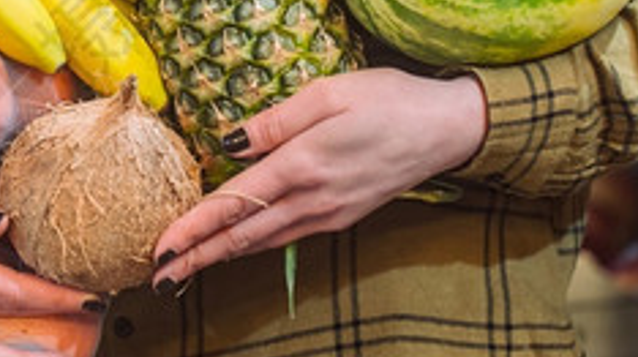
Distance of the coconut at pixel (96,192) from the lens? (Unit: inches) 54.4 inches
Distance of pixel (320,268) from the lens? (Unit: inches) 60.6 inches
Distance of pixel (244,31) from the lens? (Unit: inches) 55.2 inches
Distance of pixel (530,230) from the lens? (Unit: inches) 61.2 inches
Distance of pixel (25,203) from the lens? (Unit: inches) 55.4 inches
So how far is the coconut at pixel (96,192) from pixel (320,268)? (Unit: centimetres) 21.1 centimetres
